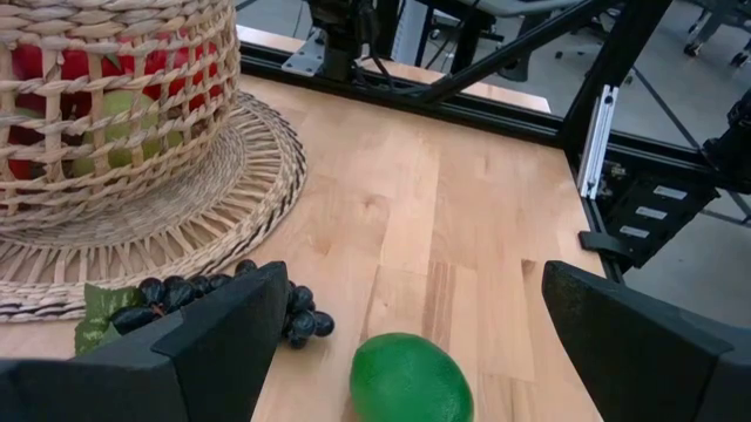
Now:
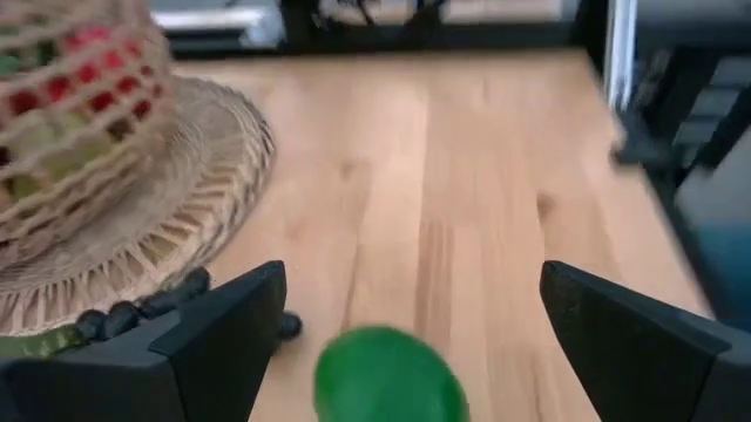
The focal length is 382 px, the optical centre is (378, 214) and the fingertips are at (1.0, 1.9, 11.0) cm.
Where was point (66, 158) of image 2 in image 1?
[159, 142]
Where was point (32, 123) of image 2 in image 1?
[151, 109]
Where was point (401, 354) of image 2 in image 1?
[429, 358]
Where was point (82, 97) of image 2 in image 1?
[186, 96]
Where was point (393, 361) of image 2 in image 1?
[423, 362]
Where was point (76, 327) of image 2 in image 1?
[140, 290]
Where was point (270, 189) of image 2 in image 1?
[301, 204]
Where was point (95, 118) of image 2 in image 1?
[189, 115]
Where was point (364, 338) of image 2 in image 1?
[398, 342]
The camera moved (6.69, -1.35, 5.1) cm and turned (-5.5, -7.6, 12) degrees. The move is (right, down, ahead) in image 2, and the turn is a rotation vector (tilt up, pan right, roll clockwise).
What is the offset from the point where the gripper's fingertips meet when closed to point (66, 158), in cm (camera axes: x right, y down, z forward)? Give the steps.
Same point in image 1: (159, 142)
Lens distortion: small
Corrected for the turn = (159, 142) rotated by (5.5, 7.6, -12) degrees = (206, 150)
Parallax in x = 206 - 66 = 140 px
Pixels from centre = 206 - 378 = -172 px
Depth = (focal length × move right - pixels from centre × move ahead) / parallax = (382 × 6.69 - (-172) × 5.1) / 140 = (2555.58 - (-877.2)) / 140 = 3432.78 / 140 = 24.5 cm
Right of the camera ≈ -20.3 cm
Down from the camera ≈ -3.7 cm
From the fingertips = (right, down, depth) - fingertips = (-20.3, -3.7, 24.5) - (1.0, 1.9, 11.0) = (-21.3, -5.6, 13.5) cm
Is that point where the fingertips would close? no
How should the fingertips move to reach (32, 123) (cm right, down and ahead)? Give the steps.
Same point in image 1: (151, 109)
Lens distortion: small
Corrected for the turn = (151, 109) rotated by (5.5, 7.6, -12) degrees = (191, 120)
Parallax in x = 191 - 32 = 159 px
Pixels from centre = 191 - 378 = -187 px
Depth = (focal length × move right - pixels from centre × move ahead) / parallax = (382 × 6.69 - (-187) × 5.1) / 159 = (2555.58 - (-953.7)) / 159 = 3509.28 / 159 = 22.1 cm
Right of the camera ≈ -20.3 cm
Down from the camera ≈ -5.4 cm
From the fingertips = (right, down, depth) - fingertips = (-20.3, -5.4, 22.1) - (1.0, 1.9, 11.0) = (-21.3, -7.3, 11.1) cm
Is that point where the fingertips would close? no
